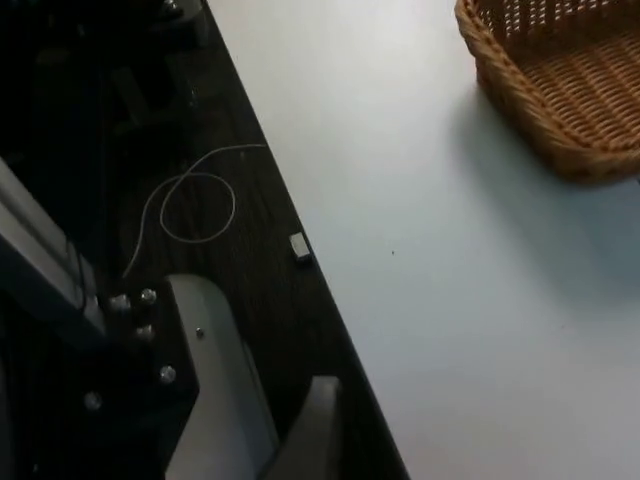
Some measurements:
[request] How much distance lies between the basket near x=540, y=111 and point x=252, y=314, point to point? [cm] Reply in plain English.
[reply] ~87.5cm
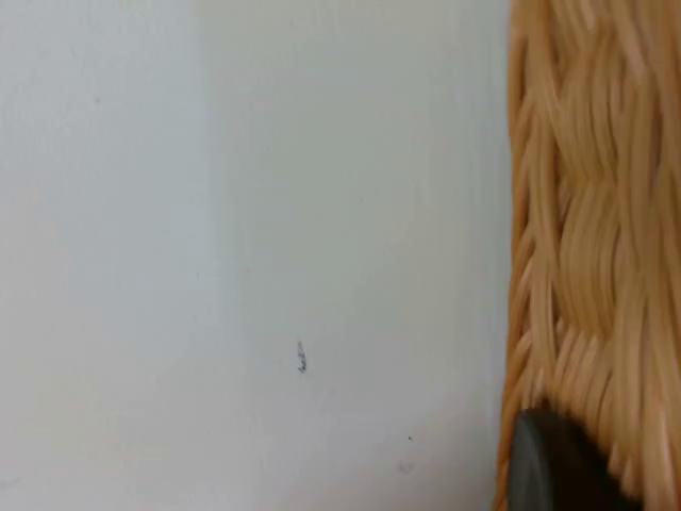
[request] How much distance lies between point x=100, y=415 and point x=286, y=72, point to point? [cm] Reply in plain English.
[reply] ~8.0cm
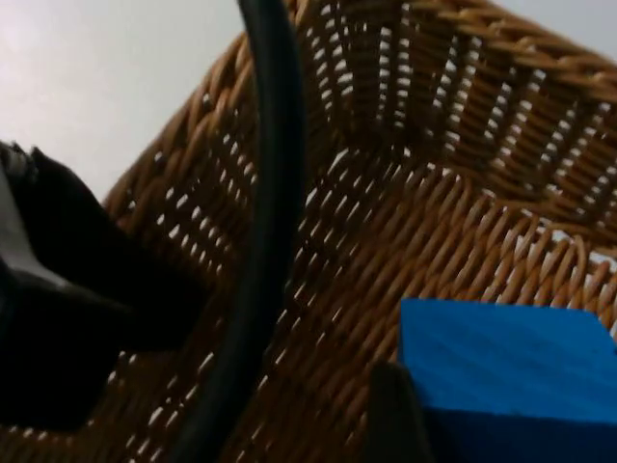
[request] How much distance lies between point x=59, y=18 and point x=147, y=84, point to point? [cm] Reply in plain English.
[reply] ~8.1cm
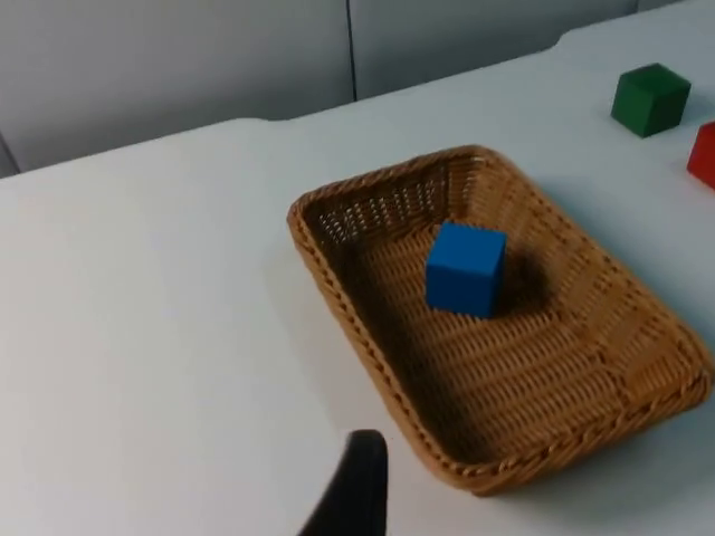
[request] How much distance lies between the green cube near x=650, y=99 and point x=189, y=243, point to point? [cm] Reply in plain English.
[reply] ~47.1cm
